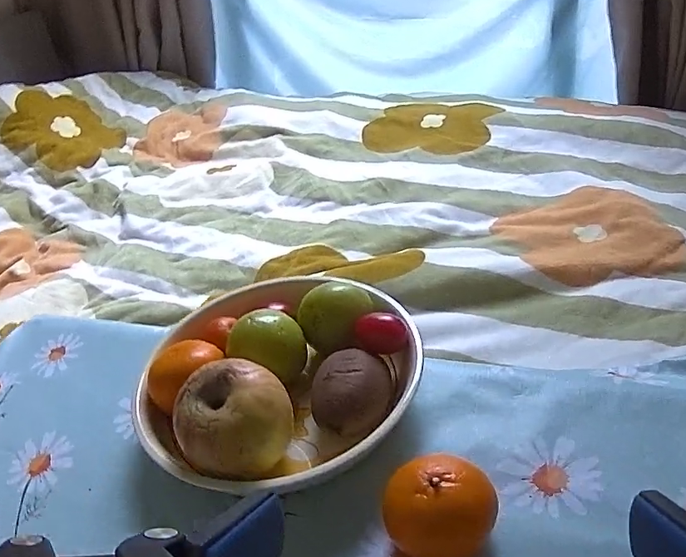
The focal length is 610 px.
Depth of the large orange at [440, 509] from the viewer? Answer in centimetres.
28.5 centimeters
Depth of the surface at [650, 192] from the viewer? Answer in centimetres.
93.1 centimeters
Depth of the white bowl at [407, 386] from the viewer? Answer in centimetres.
37.2 centimeters
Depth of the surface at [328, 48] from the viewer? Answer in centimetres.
167.4 centimeters
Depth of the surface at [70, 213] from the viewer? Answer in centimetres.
118.5 centimeters
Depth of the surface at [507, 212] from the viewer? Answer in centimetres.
93.6 centimeters
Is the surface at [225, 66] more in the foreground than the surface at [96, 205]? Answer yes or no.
No
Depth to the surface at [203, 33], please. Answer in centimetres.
170.4 centimeters
